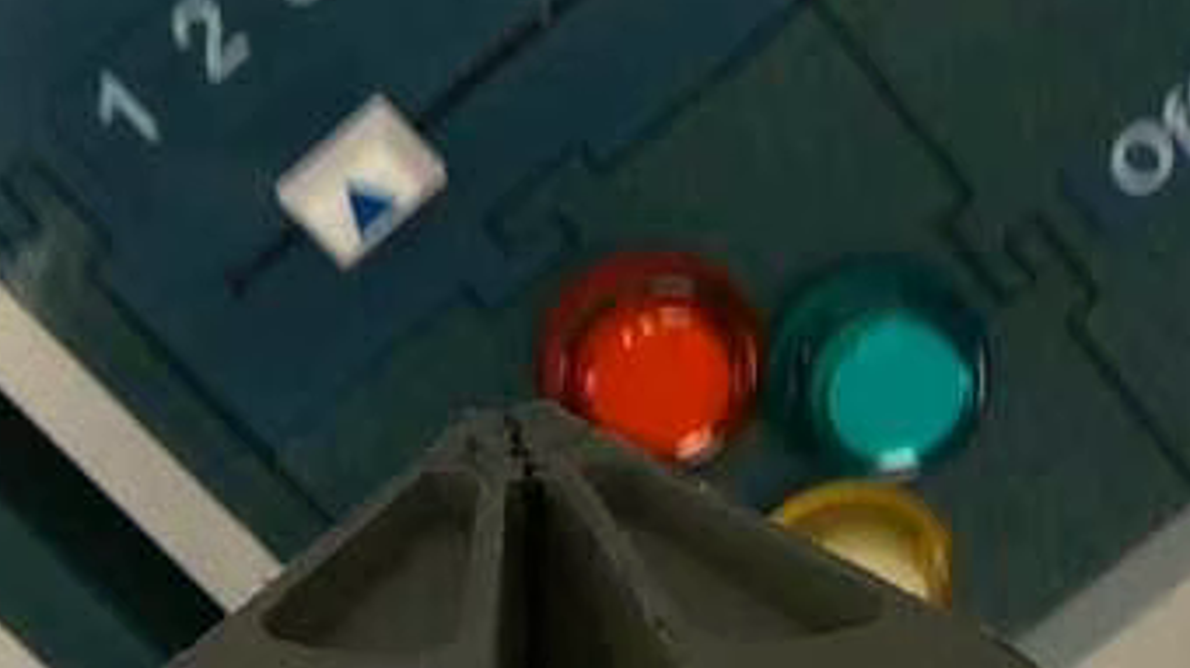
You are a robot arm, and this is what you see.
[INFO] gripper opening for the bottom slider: 2.0 centimetres.
